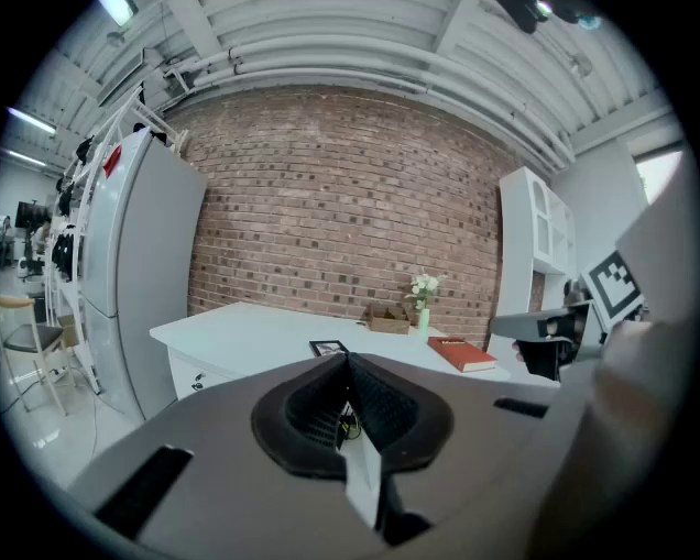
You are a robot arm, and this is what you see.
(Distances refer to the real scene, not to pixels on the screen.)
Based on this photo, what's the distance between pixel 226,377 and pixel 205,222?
104.5 centimetres

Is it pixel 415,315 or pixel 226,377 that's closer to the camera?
Pixel 226,377

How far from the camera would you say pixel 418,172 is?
93.9 centimetres

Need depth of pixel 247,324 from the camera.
59.5 centimetres

